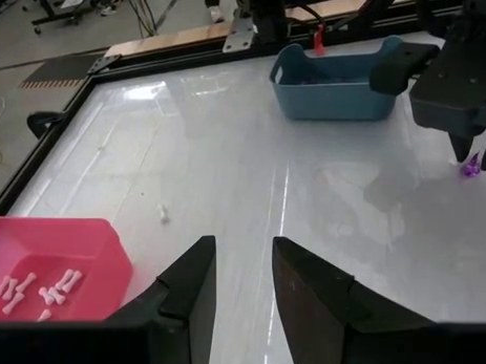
Operator: A vertical line starts at the photo's centre and slides sideways. To reach a side edge without ever crossing the pink bin at <14, 247>, which way should it slide, right or left?
Robot: right
Operator: Starting from the middle of the photo, should the arm slide right or left to touch the blue bin at <319, 93>?
Robot: right
Operator: If the camera panned left, would the pink bin at <14, 247>'s distance from the centre of the view grow?
Robot: no
